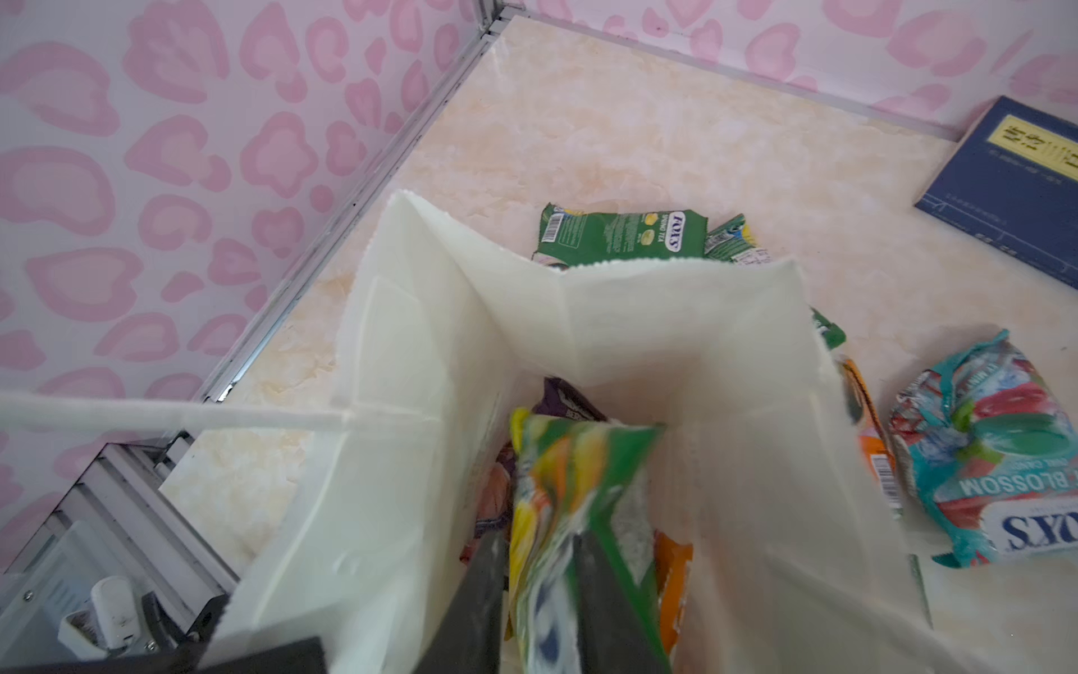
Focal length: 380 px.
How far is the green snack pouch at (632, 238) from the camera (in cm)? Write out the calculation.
True span ≈ 16.1 cm
Opposite edges: (539, 234), (703, 242)
Span in the image = √((703 - 539)² + (242 - 234)²) = 164 px
Depth = focal length · true span / span in the image = 380 · 16.1 / 164 = 37.3 cm
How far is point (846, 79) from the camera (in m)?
0.422
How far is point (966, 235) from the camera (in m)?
0.353
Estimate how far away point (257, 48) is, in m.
0.379
